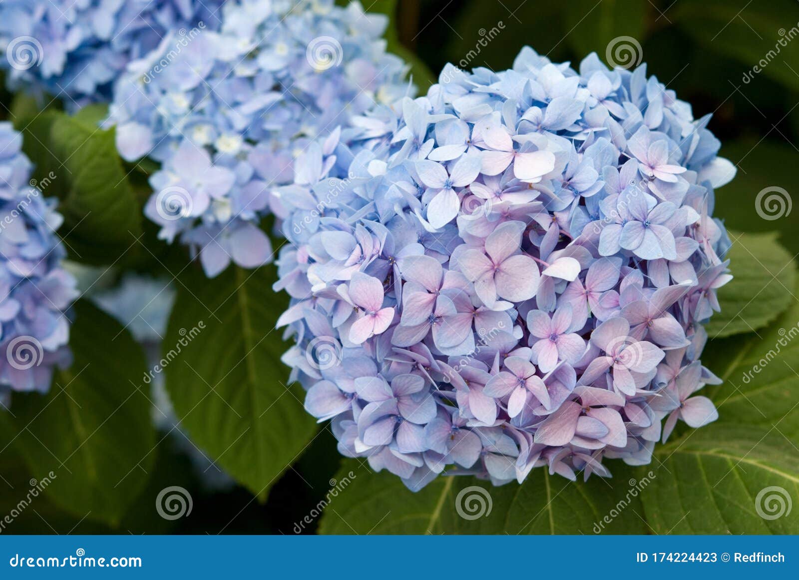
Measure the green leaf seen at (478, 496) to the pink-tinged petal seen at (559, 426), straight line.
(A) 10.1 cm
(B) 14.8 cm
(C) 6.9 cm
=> (A)
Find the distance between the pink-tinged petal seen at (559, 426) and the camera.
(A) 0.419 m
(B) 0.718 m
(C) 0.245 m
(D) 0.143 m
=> (A)
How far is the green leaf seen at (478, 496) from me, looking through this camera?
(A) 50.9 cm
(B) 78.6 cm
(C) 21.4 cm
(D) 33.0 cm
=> (A)
